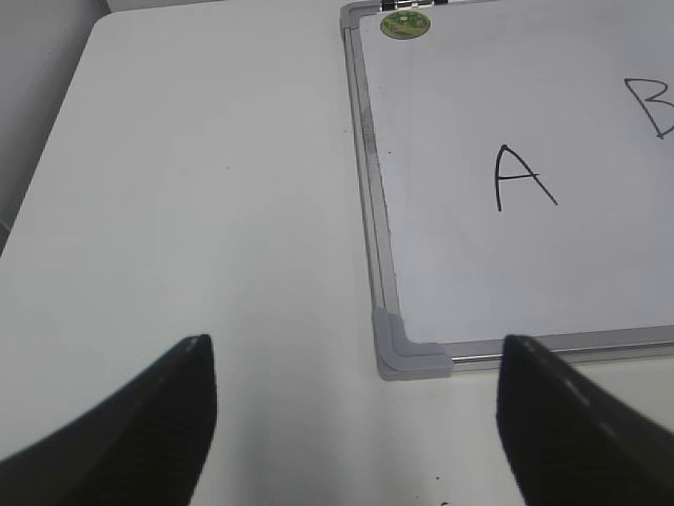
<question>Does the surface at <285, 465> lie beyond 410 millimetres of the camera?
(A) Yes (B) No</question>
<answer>B</answer>
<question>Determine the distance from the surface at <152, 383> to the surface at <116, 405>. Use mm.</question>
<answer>8 millimetres</answer>
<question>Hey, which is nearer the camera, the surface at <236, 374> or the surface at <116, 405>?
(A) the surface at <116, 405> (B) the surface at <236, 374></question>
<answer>A</answer>
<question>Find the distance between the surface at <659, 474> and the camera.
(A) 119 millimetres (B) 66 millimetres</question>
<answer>B</answer>
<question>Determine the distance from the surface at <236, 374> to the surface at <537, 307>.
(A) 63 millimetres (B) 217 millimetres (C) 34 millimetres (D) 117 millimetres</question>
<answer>B</answer>
